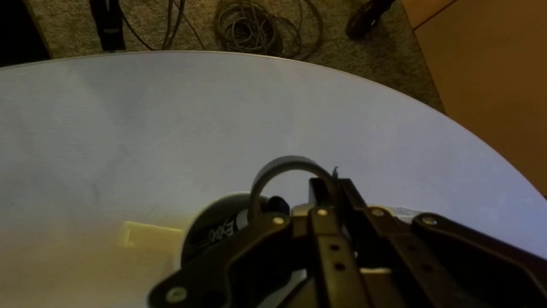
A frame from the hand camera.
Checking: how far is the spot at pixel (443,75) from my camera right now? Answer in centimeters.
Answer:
Roughly 158.2 cm.
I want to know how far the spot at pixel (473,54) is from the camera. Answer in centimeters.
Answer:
Roughly 143.8 cm.
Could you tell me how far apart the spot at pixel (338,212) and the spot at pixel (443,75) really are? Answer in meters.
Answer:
Roughly 1.706 m.
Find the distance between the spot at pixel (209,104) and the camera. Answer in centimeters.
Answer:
Roughly 30.9 cm.
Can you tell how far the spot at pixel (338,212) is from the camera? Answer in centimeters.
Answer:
Roughly 14.8 cm.
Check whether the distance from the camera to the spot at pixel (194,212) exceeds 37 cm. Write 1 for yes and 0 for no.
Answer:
0
